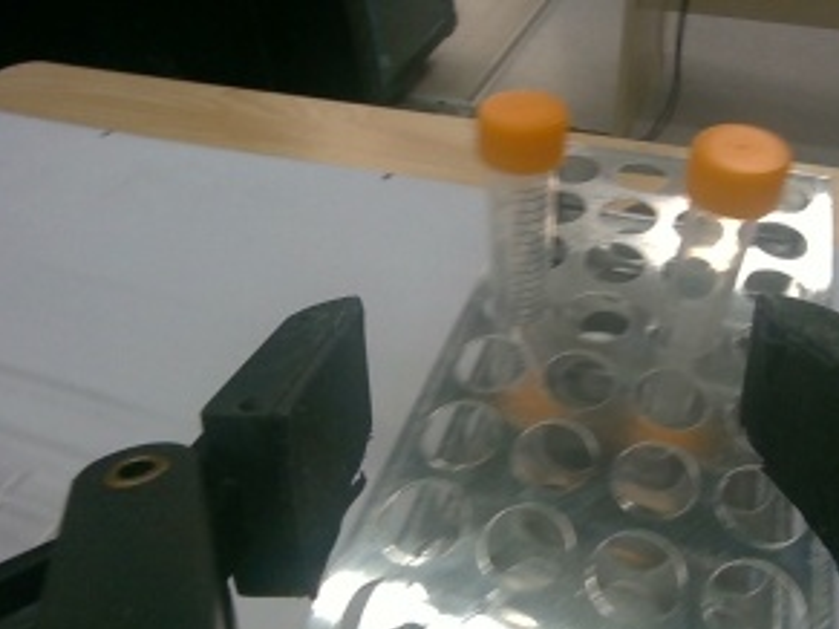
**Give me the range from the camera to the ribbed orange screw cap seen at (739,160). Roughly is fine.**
It's 13 centimeters away.

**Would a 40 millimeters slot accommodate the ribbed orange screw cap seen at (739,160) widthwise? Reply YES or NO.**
YES

